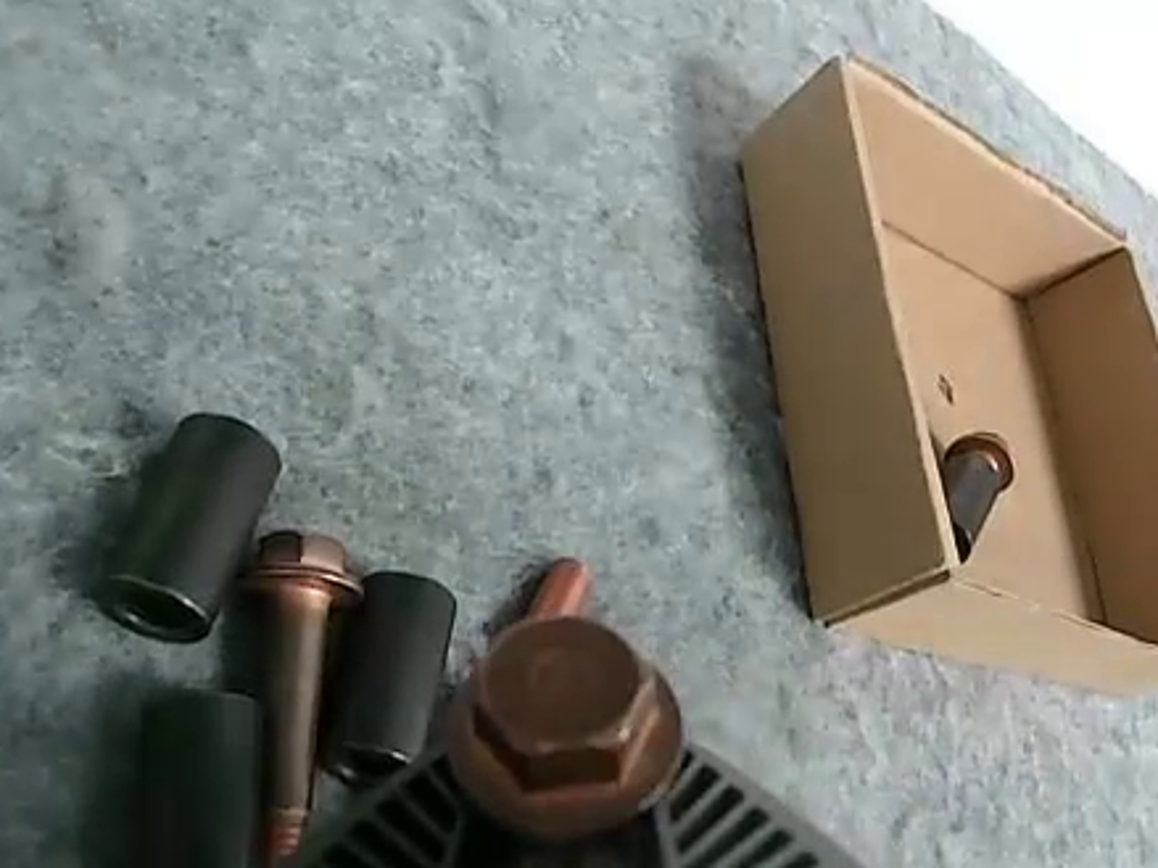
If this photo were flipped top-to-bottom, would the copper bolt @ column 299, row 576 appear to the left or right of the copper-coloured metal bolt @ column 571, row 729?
left
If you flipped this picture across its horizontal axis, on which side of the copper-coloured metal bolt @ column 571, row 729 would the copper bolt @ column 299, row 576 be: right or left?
left
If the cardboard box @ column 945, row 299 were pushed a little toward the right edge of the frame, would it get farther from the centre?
yes
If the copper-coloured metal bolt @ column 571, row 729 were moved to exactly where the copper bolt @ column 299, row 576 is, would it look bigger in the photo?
no
